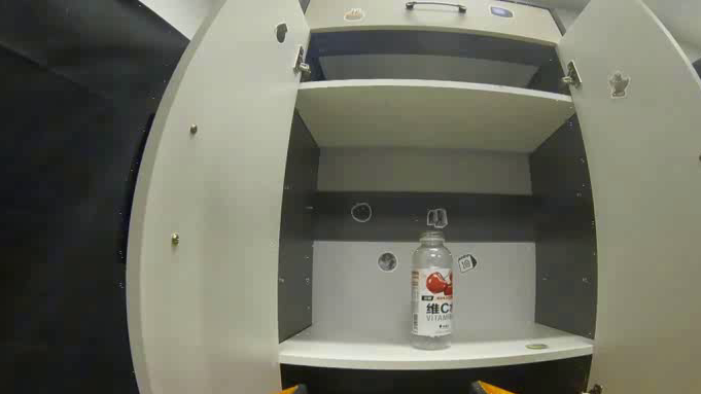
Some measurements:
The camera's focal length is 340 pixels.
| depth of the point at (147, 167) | 19.0 cm |
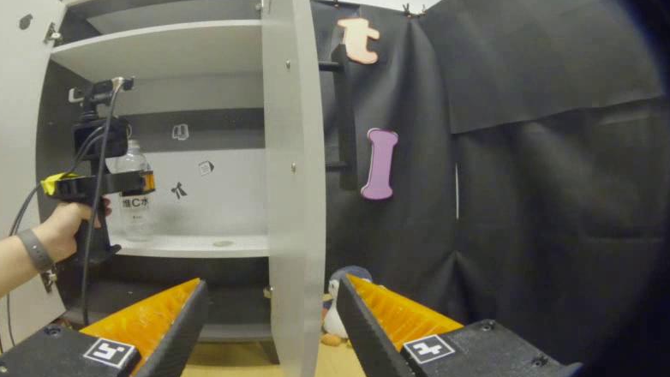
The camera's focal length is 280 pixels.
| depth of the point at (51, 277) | 30.0 cm |
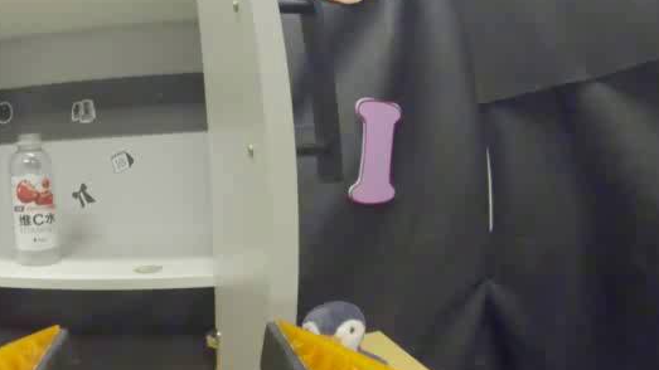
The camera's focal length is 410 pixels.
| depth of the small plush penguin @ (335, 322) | 62.4 cm |
